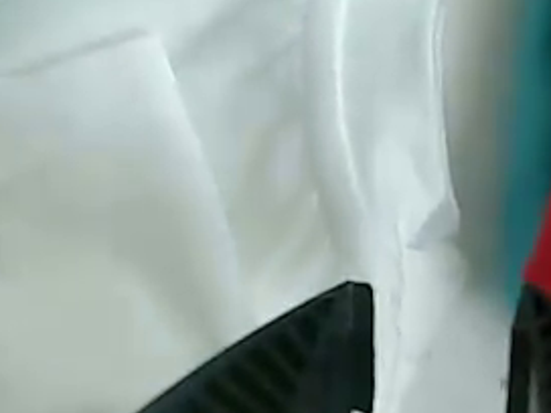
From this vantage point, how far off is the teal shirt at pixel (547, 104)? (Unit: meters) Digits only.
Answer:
0.178
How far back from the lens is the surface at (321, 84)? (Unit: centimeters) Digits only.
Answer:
19.7
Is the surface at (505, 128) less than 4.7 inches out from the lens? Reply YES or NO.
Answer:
NO
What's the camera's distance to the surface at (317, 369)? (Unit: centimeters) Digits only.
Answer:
11.6
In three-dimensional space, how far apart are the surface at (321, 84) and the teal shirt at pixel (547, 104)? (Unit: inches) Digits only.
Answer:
1.9
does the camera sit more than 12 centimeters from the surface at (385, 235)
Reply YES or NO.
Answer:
YES
